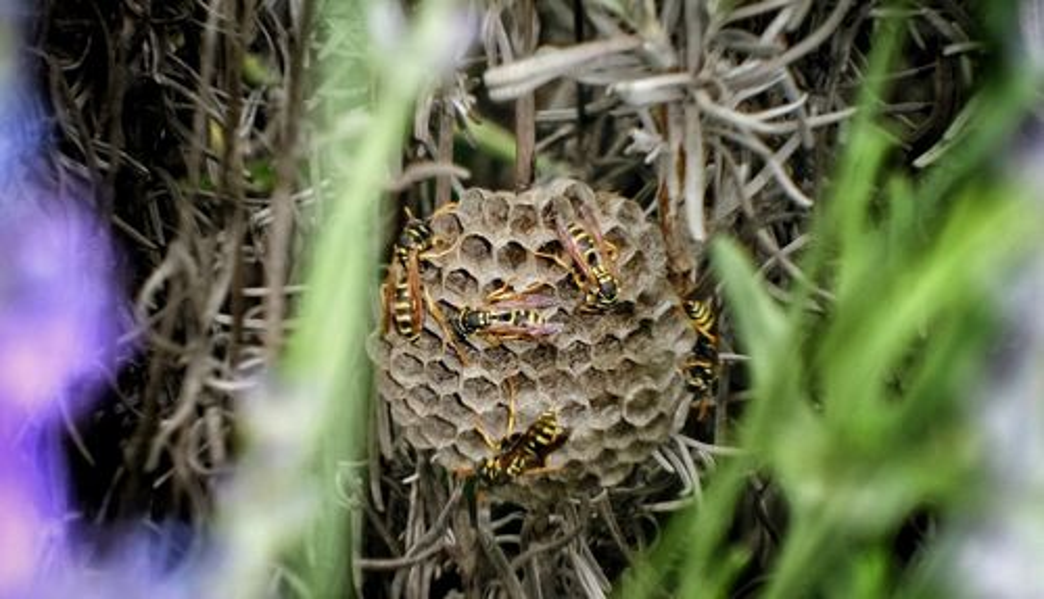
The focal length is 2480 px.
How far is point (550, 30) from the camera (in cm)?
36.3
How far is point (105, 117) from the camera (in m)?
0.342
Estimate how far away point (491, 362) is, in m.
0.328
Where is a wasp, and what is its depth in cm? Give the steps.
Position in the image: (408, 276)
Edges: (401, 334), (420, 220)
Size in pixels = sqrt((420 - 401)^2 + (334 - 220)^2) = 116 px
True size ≈ 1.6 cm
Depth = focal length * true size / size in pixels = 2480 * 1.6 / 116 = 34.2 cm
